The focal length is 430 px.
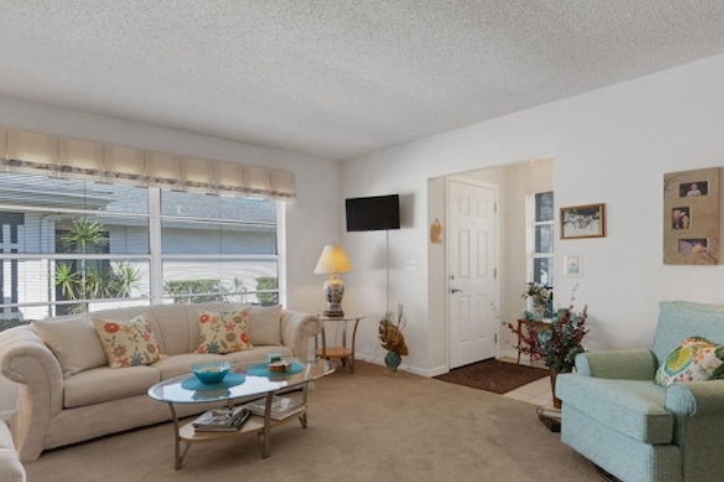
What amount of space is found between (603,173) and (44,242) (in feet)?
15.3

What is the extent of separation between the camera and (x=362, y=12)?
94.5 inches

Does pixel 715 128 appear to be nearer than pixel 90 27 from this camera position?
No

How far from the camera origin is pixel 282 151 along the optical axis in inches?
206

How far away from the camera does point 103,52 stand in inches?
109

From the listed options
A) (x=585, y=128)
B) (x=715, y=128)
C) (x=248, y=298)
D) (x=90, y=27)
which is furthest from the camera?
(x=248, y=298)

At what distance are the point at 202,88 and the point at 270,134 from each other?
123 cm

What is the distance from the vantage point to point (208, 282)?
4.61 meters

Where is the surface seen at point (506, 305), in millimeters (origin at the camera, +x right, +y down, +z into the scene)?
(1902, 864, 5667)

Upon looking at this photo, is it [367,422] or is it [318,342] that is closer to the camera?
[367,422]

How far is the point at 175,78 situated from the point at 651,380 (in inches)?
152

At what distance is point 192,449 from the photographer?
9.20ft

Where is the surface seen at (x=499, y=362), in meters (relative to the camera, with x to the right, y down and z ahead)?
(1.68, 1.51, 5.23)

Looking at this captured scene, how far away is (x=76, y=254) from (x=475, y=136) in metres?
3.87

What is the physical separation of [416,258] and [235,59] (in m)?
2.77

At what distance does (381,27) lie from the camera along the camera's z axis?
2548 mm

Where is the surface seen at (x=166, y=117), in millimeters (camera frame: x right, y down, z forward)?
(-1820, -1132, 4034)

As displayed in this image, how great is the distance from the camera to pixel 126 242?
161 inches

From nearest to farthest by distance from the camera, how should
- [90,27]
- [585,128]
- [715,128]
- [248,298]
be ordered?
[90,27] < [715,128] < [585,128] < [248,298]

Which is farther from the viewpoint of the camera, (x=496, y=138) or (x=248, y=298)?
(x=248, y=298)

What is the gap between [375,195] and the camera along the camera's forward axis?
527 centimetres

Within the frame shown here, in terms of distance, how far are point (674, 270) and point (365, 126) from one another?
2864mm

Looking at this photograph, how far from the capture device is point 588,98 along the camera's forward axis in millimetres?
3578
